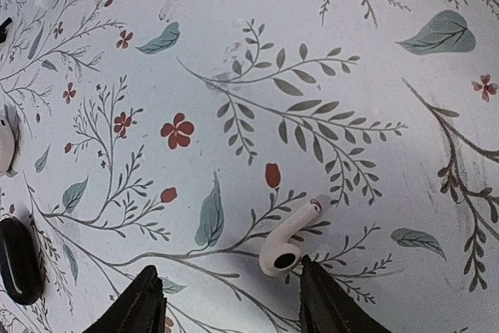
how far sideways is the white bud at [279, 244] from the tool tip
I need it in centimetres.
Roughly 1.7 cm right.
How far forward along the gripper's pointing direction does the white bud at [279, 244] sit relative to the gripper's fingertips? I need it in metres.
Something like 0.009 m.
